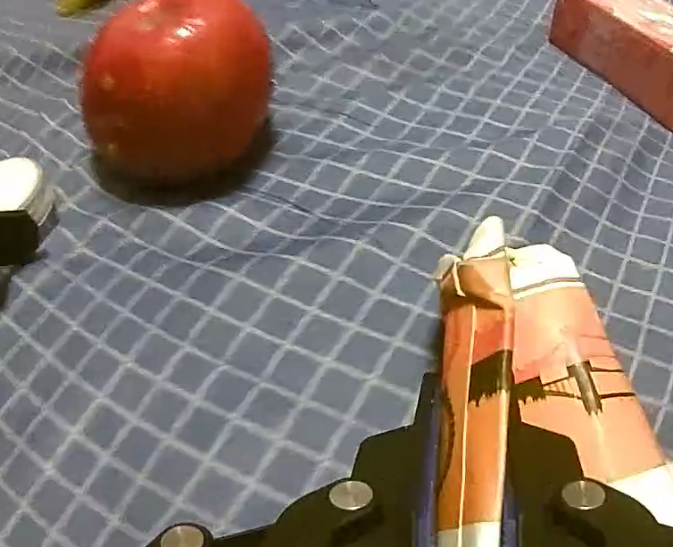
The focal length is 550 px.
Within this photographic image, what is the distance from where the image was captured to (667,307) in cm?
15.2

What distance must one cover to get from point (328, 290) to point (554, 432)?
85mm

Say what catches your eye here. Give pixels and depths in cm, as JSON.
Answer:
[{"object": "crumpled orange carton", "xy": [521, 382], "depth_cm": 9.9}]

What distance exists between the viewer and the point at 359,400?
13.8cm

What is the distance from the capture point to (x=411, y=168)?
0.628ft

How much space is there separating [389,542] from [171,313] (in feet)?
0.350

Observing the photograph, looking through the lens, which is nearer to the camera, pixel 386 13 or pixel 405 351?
pixel 405 351

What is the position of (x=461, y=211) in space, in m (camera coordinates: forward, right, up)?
(0.179, 0.041, 0.021)

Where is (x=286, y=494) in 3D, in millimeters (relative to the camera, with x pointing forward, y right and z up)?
(124, -14, -52)

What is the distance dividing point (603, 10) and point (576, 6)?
0.017 metres

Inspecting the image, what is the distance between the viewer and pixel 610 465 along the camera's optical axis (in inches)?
3.33

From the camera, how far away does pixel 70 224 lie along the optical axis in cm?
18.5

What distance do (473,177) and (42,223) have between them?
16.0cm

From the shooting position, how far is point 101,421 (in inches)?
5.46

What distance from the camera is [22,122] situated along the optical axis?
22.7 cm

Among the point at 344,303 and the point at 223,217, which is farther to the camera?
the point at 223,217

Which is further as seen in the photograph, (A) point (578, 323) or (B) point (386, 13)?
(B) point (386, 13)

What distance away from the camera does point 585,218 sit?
177mm
